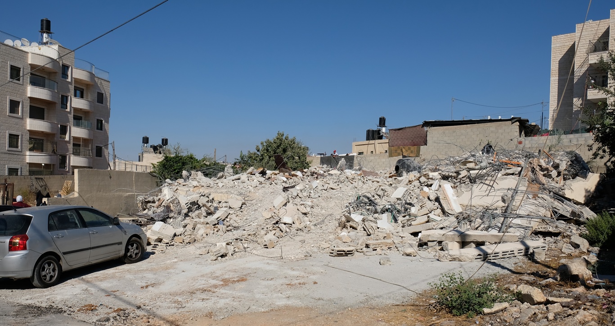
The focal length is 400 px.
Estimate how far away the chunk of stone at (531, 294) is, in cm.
516.4
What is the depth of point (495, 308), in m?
5.06
